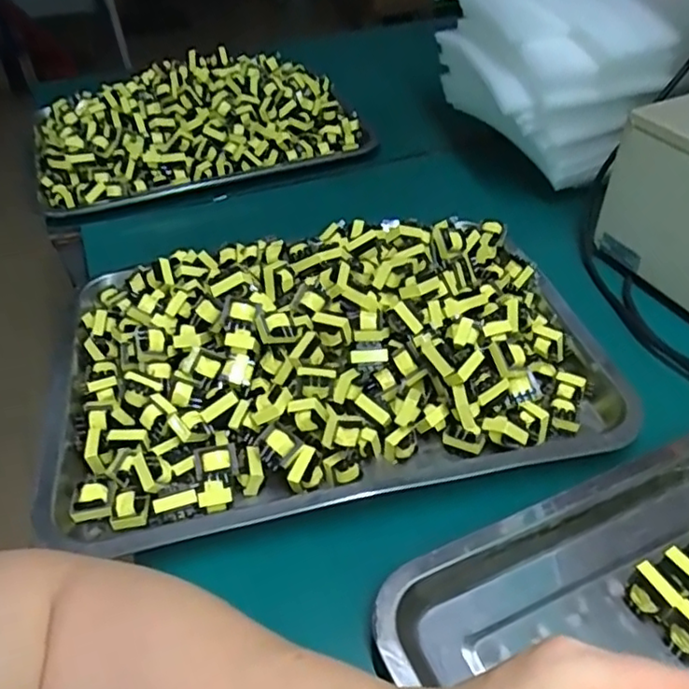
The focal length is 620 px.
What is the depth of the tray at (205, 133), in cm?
72.8
